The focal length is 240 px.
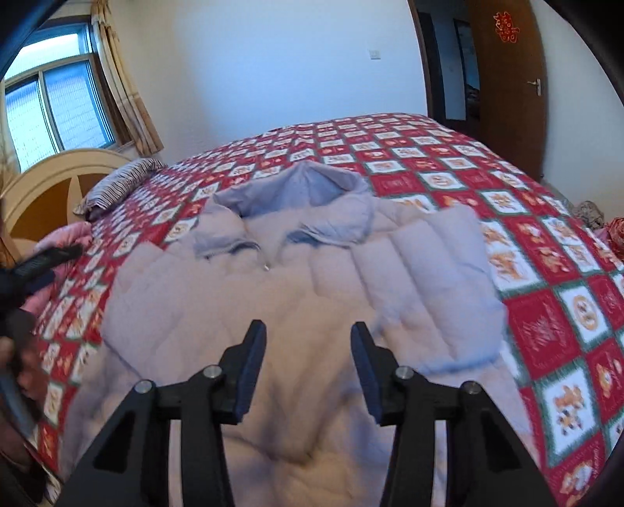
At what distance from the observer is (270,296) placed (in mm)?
221

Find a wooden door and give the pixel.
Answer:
(507, 78)

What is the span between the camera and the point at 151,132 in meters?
1.435

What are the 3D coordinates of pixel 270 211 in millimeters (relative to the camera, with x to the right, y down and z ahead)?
(-58, -89, 388)

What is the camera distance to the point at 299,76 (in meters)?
1.520

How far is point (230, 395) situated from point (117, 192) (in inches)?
54.49

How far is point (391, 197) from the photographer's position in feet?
1.235

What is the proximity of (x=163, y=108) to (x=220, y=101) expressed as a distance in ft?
1.879

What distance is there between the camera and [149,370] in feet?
0.578

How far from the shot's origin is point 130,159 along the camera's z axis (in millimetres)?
1369

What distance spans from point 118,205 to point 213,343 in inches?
48.44

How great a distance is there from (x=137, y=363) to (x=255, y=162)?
687mm

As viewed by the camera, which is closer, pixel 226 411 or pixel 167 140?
pixel 226 411

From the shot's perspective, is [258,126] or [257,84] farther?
[258,126]

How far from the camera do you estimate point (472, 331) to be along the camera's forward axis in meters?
0.144

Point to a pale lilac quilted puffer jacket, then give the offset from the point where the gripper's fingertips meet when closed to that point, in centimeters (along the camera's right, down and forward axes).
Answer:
(296,289), offset (-0.9, -1.4, 9.5)

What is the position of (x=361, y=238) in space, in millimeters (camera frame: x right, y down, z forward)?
(68, -32, 279)

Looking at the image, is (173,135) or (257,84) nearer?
(257,84)

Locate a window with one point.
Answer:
[51, 113]

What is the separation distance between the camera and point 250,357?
83mm
